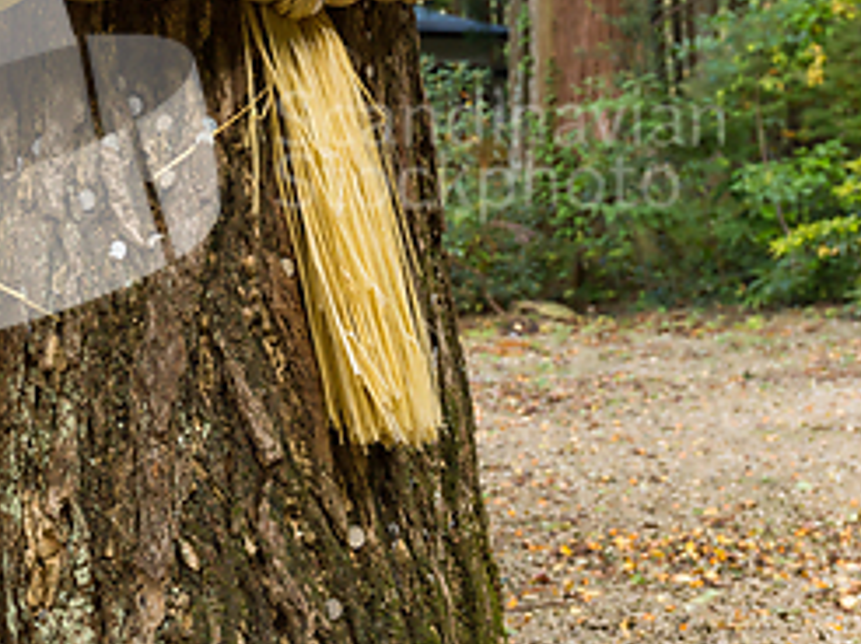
Q1. what is distance of the straw tassel @ (x=348, y=236) to the camera
Give it in cm. Number only.
A1. 176

Q2. How far apart, point to point, are point (x=187, y=432) and the straw tassel @ (x=348, y=236) in cm? Number only.
A2. 26

Q3. How far away does point (x=96, y=530) sit from the point where this was shot in cm? Number only.
A3. 173

